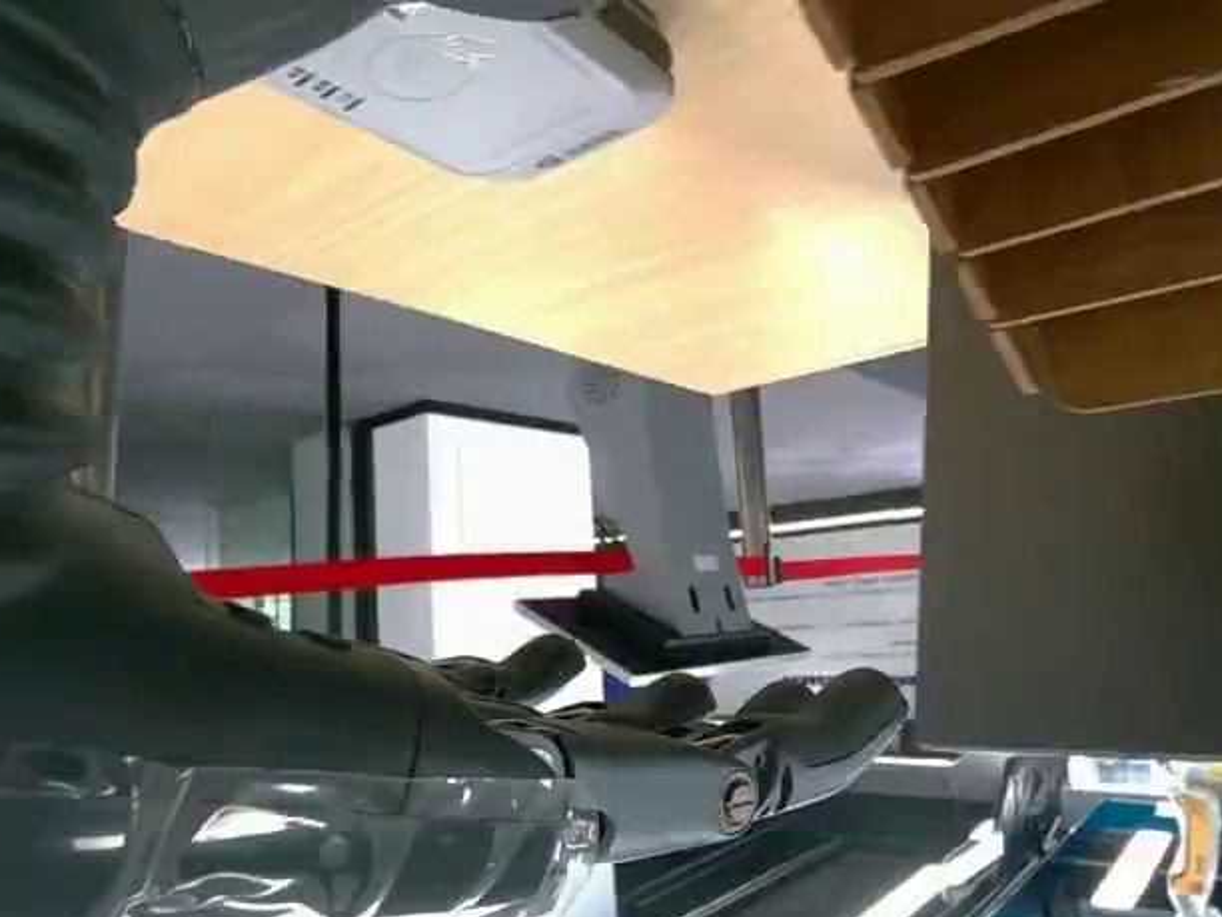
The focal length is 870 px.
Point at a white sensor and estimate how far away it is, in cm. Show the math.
Pixel: (472, 82)
Edges: (272, 82), (667, 96)
Size in pixels = sqrt((667 - 272)^2 + (96 - 82)^2) = 395 px
True size: about 11.6 cm
Depth = focal length * true size / size in pixels = 870 * 11.6 / 395 = 25.5 cm
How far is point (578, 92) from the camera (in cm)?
26.2
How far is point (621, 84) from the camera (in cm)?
26.1
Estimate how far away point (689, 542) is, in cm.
154.3
